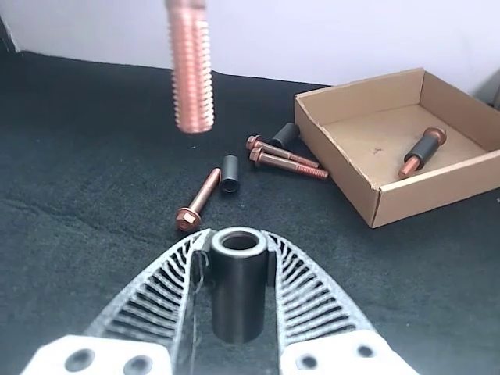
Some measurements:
depth reading for the sleeve: 12 cm.
object width the sleeve: 2 cm.
length (the sleeve): 4 cm.
